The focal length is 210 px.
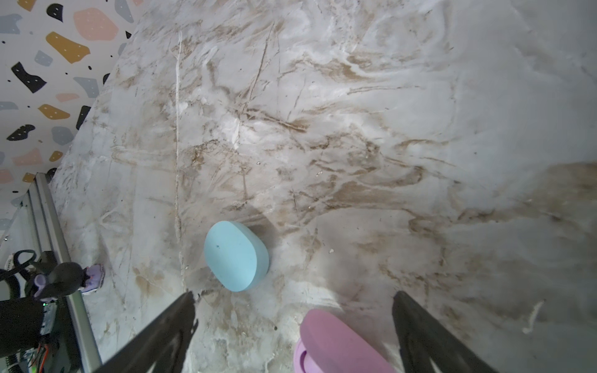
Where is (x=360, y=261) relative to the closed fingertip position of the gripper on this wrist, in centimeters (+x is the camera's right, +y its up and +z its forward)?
(4.9, -0.1, 5.6)

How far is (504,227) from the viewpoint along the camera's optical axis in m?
0.122

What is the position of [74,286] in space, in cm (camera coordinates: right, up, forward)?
(-26.0, -11.4, 24.8)

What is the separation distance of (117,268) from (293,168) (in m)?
0.263

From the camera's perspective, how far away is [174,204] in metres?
0.245

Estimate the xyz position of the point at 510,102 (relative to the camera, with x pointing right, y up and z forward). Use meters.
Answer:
(0.138, 0.049, 0.133)

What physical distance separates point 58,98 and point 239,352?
0.570 metres

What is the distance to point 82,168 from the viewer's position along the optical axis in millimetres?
365

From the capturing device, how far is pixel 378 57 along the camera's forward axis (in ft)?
0.580

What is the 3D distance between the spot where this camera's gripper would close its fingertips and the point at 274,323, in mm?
91

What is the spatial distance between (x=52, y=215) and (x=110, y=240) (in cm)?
20.7

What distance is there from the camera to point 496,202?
4.95 inches

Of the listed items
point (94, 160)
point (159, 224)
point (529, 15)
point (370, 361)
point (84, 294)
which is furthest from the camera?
point (94, 160)

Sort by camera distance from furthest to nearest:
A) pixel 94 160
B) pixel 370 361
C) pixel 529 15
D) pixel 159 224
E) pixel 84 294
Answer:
pixel 94 160, pixel 84 294, pixel 159 224, pixel 529 15, pixel 370 361

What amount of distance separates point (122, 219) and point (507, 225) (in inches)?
15.36

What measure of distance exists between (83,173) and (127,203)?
16.2cm

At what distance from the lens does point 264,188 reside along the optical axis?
19.8 centimetres

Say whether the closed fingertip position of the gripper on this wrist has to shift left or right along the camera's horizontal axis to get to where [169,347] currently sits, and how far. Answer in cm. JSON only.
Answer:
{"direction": "left", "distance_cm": 4.5}

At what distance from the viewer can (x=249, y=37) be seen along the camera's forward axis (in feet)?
0.824

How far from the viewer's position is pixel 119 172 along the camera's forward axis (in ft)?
1.022

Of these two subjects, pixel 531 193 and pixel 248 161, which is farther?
pixel 248 161

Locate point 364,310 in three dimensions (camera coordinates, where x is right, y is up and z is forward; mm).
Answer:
(48, -80, 143)

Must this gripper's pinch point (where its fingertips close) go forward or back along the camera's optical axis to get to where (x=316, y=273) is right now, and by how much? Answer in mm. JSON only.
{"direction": "forward", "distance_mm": 67}

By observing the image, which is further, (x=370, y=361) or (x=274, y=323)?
(x=274, y=323)

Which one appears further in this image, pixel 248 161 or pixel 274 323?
pixel 248 161

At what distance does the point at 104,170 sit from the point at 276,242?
33.2cm

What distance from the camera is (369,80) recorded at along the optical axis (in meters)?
0.176
